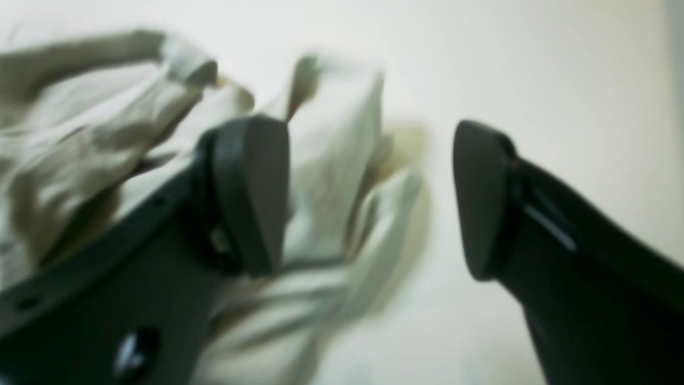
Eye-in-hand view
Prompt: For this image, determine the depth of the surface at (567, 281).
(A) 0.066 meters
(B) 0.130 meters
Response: A

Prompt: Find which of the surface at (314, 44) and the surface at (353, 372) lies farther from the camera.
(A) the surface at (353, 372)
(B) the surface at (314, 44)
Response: B

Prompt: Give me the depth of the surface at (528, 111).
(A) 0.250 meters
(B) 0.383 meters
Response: A

